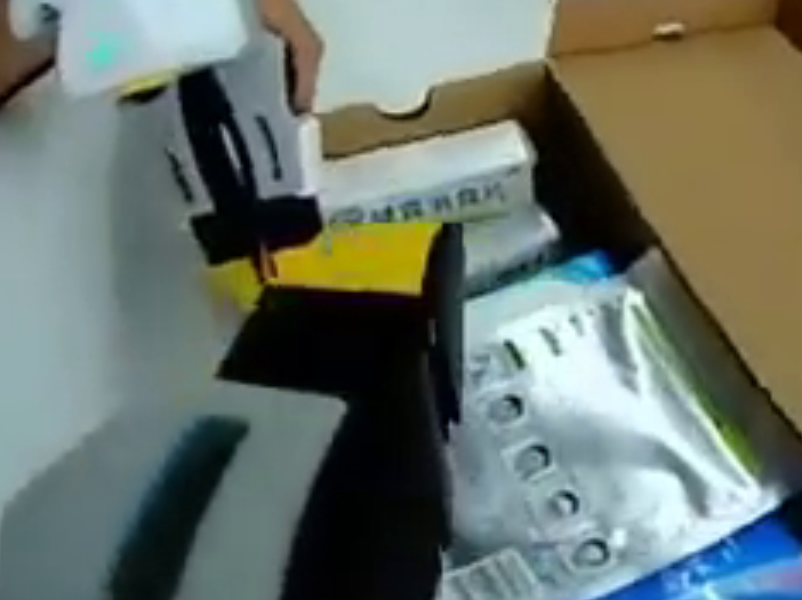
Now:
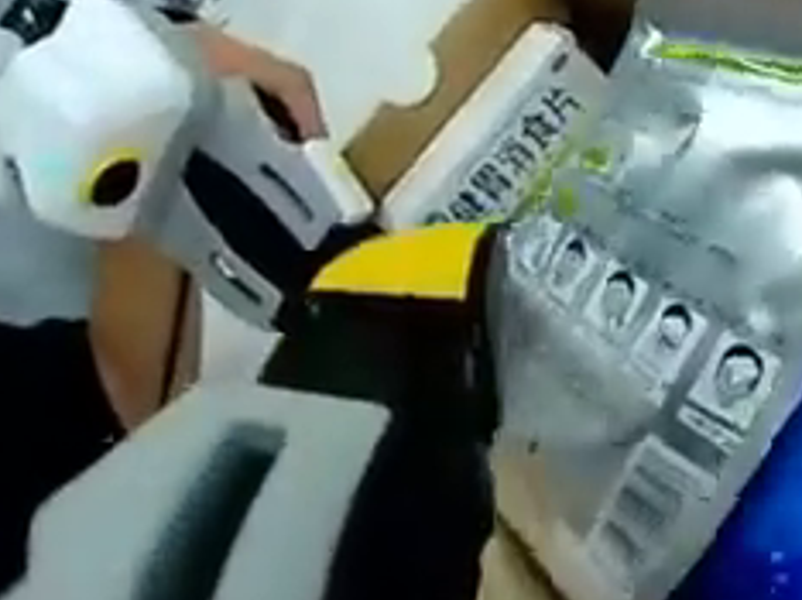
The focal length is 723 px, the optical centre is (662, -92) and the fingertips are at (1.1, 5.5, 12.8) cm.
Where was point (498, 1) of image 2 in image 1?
[500, 90]
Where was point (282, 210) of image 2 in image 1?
[257, 158]
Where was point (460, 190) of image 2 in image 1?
[389, 205]
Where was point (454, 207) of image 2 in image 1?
[376, 212]
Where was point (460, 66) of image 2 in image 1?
[441, 114]
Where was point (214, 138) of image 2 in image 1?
[232, 73]
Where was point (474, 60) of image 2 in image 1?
[454, 116]
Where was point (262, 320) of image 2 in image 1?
[182, 209]
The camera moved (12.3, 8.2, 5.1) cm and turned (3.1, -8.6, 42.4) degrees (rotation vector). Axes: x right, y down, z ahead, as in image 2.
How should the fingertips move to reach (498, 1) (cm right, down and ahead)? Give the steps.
Match in image 1: (500, 90)
Lens distortion: small
Corrected for the turn = (500, 90) rotated by (-3.1, 8.6, -42.4) degrees = (779, 152)
Shift in x = 779 − 498 = 281 px
Pixels from centre = 779 − 662 = 117 px
Depth = (focal length × move right − pixels from centre × move ahead) ÷ shift = (723 × 12.3 − 117 × 5.1) ÷ 281 = (8892.9 − 596.7) ÷ 281 = 8296.2 ÷ 281 = 29.5 cm
Right of the camera ≈ -6.9 cm
Down from the camera ≈ 3.9 cm
Offset = (right, down, depth) − fingertips = (-6.9, 3.9, 29.5) − (1.1, 5.5, 12.8) = (-8.0, -1.6, 16.7) cm
Would closing now pinch that exact spot? no
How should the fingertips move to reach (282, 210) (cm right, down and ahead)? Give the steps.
Match in image 1: (257, 158)
Lens distortion: too large to triangulate
Depth ≈ 20.8 cm
Right of the camera ≈ -13.1 cm
Down from the camera ≈ 10.4 cm
Offset = (right, down, depth) − fingertips = (-13.1, 10.4, 20.8) − (1.1, 5.5, 12.8) = (-14.2, 4.9, 8.0) cm
Would closing now pinch that exact spot? no
